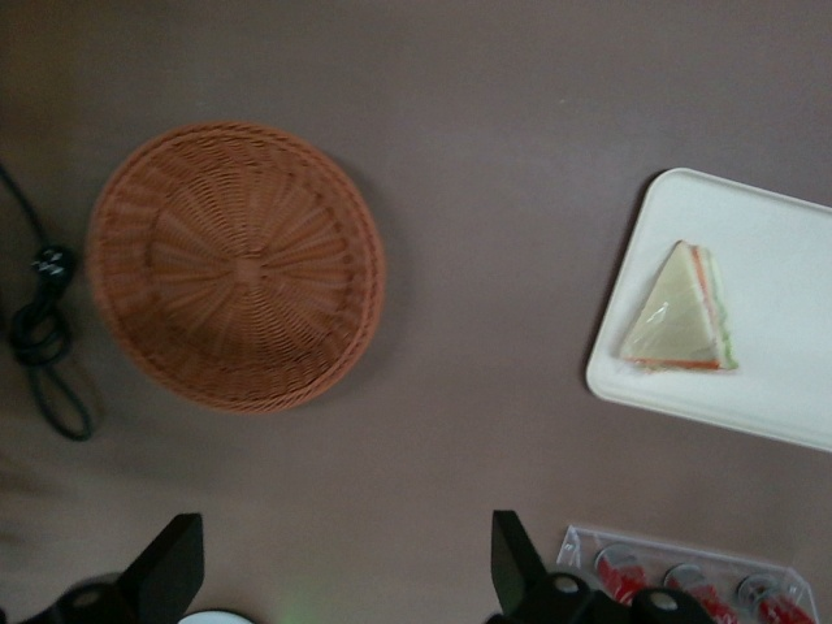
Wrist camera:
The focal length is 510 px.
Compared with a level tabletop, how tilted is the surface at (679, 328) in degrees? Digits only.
0
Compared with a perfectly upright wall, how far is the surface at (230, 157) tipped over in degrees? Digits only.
55
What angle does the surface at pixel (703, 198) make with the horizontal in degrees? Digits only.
0
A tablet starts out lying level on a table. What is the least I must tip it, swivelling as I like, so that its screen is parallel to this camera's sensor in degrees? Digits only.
12
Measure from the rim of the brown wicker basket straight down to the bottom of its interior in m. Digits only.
0.05
